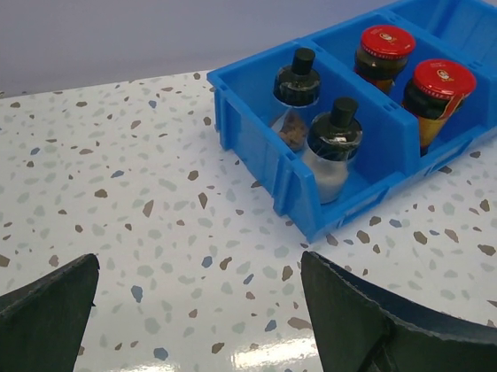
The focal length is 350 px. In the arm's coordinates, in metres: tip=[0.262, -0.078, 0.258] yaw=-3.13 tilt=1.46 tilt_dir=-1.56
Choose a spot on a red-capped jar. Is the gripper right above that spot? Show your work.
Red-capped jar: at (385, 48)
Where the gripper would land: (219, 365)
Offset right in the picture ≈ 0.213 m
Offset up in the picture ≈ 0.330 m
Picture right, in the arm's axes = (cos(yaw), sin(yaw)) = (cos(-3.13), sin(-3.13)) = (-1.000, -0.012)
Picture up, in the arm's axes = (-sin(yaw), cos(yaw)) = (0.012, -1.000)
Move = offset right × picture right + offset up × picture up = 0.213 × (-1.000, -0.012) + 0.330 × (0.012, -1.000) = (-0.209, -0.333) m
New position = tip + move = (0.262, -0.078) + (-0.209, -0.333) = (0.053, -0.411) m
Distance to move = √((-0.209)² + (-0.333)²) = 0.393 m
Lined up (within 0.02 m)? 0.393 ≥ 0.02, so no
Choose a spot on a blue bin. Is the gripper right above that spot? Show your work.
Blue bin: at (389, 163)
Where the gripper would land: (219, 365)
Offset right in the picture ≈ 0.216 m
Offset up in the picture ≈ 0.218 m
Picture right, in the arm's axes = (cos(yaw), sin(yaw)) = (cos(-3.13), sin(-3.13)) = (-1.000, -0.012)
Picture up, in the arm's axes = (-sin(yaw), cos(yaw)) = (0.012, -1.000)
Move = offset right × picture right + offset up × picture up = 0.216 × (-1.000, -0.012) + 0.218 × (0.012, -1.000) = (-0.213, -0.221) m
New position = tip + move = (0.262, -0.078) + (-0.213, -0.221) = (0.049, -0.299) m
Distance to move = √((-0.213)² + (-0.221)²) = 0.307 m
Lined up (within 0.02 m)? 0.307 ≥ 0.02, so no
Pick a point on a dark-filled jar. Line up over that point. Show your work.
Dark-filled jar: at (438, 88)
Where the gripper would land: (219, 365)
Offset right in the picture ≈ 0.250 m
Offset up in the picture ≈ 0.253 m
Picture right, in the arm's axes = (cos(yaw), sin(yaw)) = (cos(-3.13), sin(-3.13)) = (-1.000, -0.012)
Picture up, in the arm's axes = (-sin(yaw), cos(yaw)) = (0.012, -1.000)
Move = offset right × picture right + offset up × picture up = 0.250 × (-1.000, -0.012) + 0.253 × (0.012, -1.000) = (-0.247, -0.256) m
New position = tip + move = (0.262, -0.078) + (-0.247, -0.256) = (0.015, -0.334) m
Distance to move = √((-0.247)² + (-0.256)²) = 0.356 m
Lined up to begin with (within 0.02 m)? 0.356 ≥ 0.02, so no
